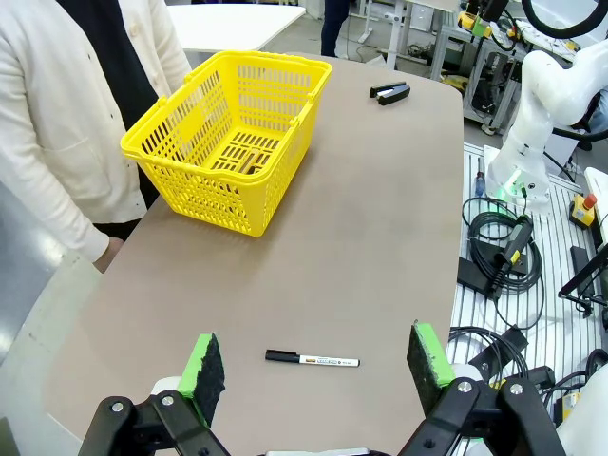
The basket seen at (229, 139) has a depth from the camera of 754 millimeters.
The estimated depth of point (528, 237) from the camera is 738 millimeters.
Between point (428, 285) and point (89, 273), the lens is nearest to point (428, 285).
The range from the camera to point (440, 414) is 80 millimeters.
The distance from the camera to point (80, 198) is 596 millimeters.
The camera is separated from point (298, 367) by 475 millimeters.
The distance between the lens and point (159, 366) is 467 millimeters.
